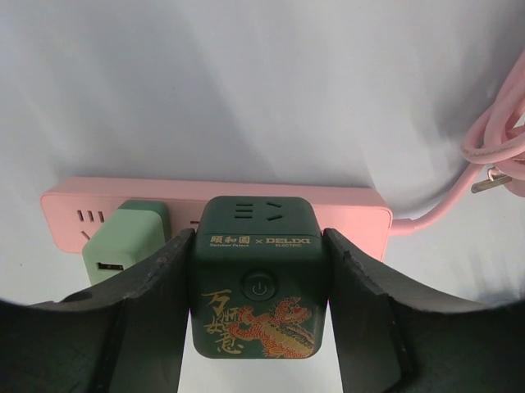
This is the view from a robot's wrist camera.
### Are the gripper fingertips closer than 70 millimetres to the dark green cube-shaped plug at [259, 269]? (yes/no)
Yes

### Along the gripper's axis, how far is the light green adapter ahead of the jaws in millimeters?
8

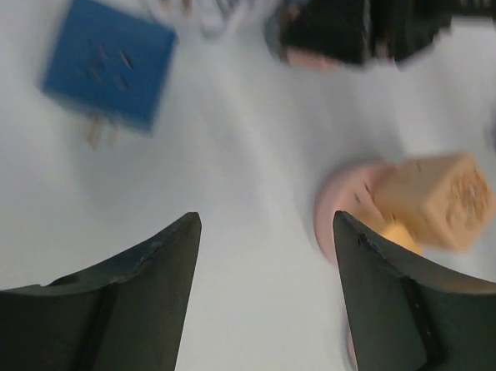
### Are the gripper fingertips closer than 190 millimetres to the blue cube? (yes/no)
Yes

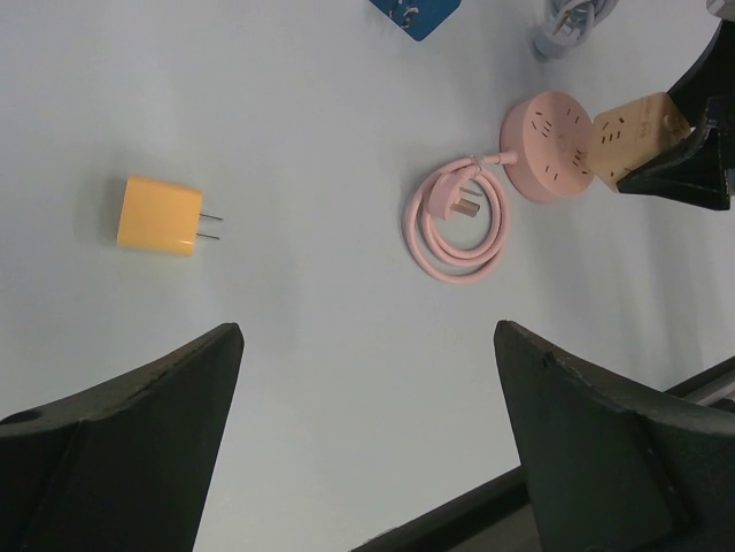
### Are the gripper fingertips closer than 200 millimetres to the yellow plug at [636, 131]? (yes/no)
No

